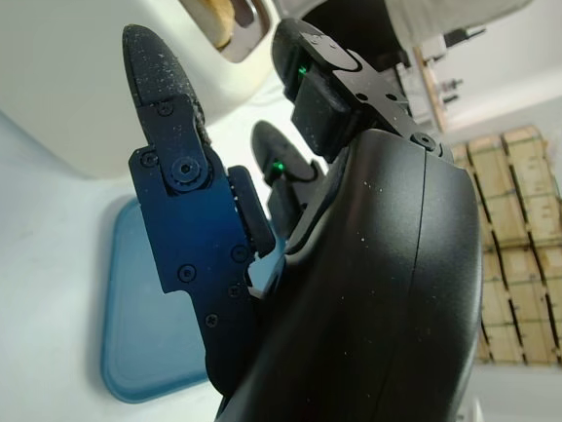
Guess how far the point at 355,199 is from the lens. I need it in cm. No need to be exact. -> 7
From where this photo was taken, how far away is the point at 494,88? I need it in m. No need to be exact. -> 2.98
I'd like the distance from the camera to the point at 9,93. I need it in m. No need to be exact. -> 0.18
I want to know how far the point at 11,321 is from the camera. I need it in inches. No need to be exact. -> 7
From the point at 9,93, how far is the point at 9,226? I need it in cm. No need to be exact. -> 9
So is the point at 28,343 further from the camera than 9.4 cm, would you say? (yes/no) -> Yes
